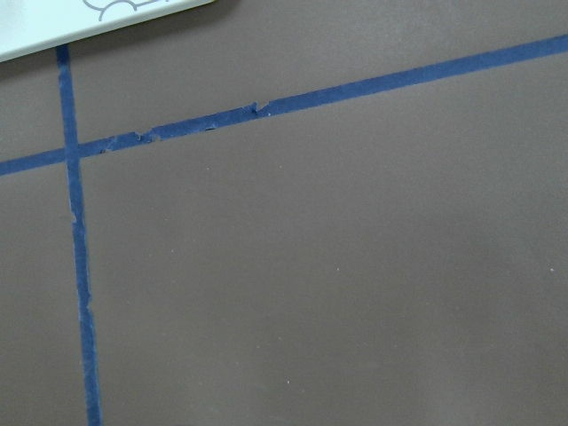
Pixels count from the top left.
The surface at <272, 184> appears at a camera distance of twenty-six centimetres.
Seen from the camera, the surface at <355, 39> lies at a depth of twenty-six centimetres.
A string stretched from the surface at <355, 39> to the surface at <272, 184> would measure ten centimetres.
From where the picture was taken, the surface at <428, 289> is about twenty-three centimetres away.
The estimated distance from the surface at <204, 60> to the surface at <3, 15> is sixteen centimetres.
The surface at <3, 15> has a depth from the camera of thirty centimetres.
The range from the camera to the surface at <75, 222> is twenty-seven centimetres.
